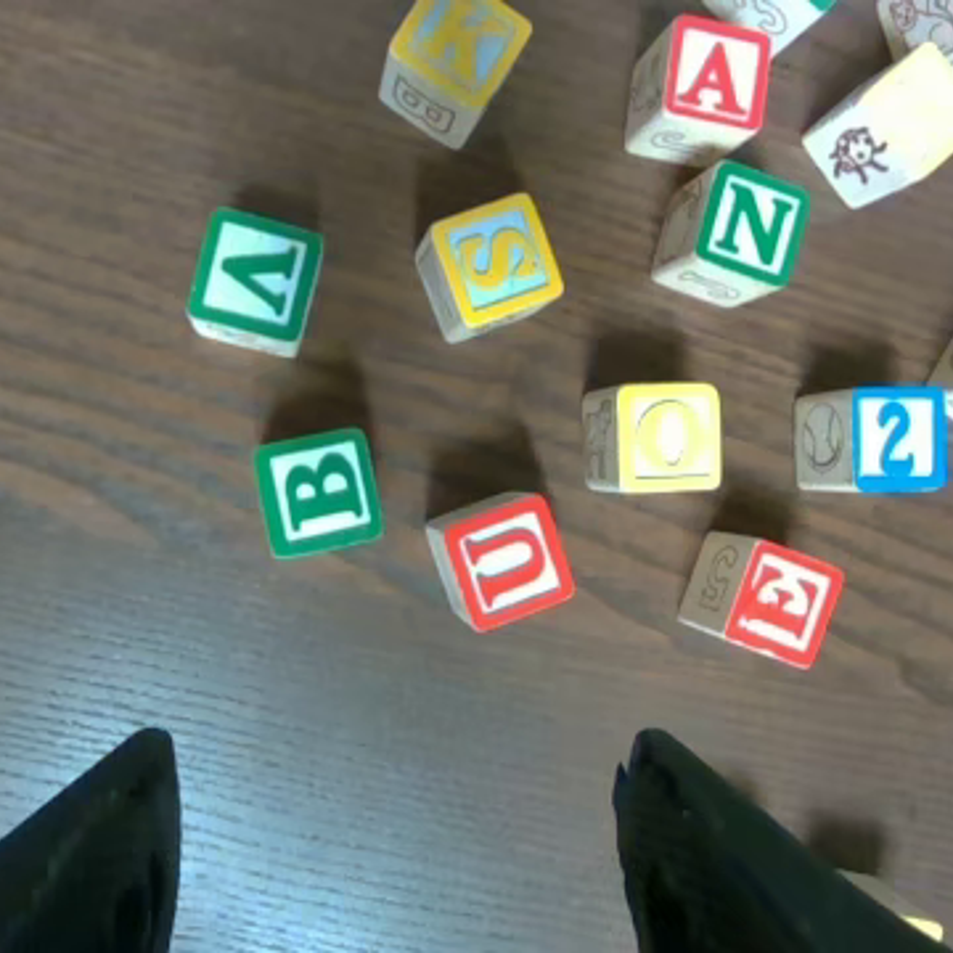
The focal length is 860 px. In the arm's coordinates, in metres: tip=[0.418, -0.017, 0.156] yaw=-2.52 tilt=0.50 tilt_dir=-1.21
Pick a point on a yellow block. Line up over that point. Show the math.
Yellow block: pixel (488, 239)
Spot straight below the gripper: (311, 605)
Offset right in the picture ≈ 0.043 m
Offset up in the picture ≈ 0.102 m
Picture right, in the arm's axes = (cos(yaw), sin(yaw)) = (cos(-2.52), sin(-2.52)) = (-0.813, -0.582)
Picture up, in the arm's axes = (-sin(yaw), cos(yaw)) = (0.582, -0.813)
Move = offset right × picture right + offset up × picture up = 0.043 × (-0.813, -0.582) + 0.102 × (0.582, -0.813) = (0.024, -0.108) m
Goal = tip + move = (0.418, -0.017) + (0.024, -0.108) = (0.442, -0.125) m
Distance to move = √(0.024² + (-0.108)²) = 0.111 m
Lined up before the move (within 0.02 m)? 0.111 ≥ 0.02, so no
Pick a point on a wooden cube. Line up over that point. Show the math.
Wooden cube: pixel (906, 120)
Spot straight below the gripper: (311, 605)
Offset right in the picture ≈ 0.166 m
Offset up in the picture ≈ 0.143 m
Picture right, in the arm's axes = (cos(yaw), sin(yaw)) = (cos(-2.52), sin(-2.52)) = (-0.813, -0.582)
Picture up, in the arm's axes = (-sin(yaw), cos(yaw)) = (0.582, -0.813)
Move = offset right × picture right + offset up × picture up = 0.166 × (-0.813, -0.582) + 0.143 × (0.582, -0.813) = (-0.052, -0.213) m
Goal = tip + move = (0.418, -0.017) + (-0.052, -0.213) = (0.366, -0.230) m
Distance to move = √((-0.052)² + (-0.213)²) = 0.219 m
Lined up before the move (within 0.02 m)? 0.219 ≥ 0.02, so no
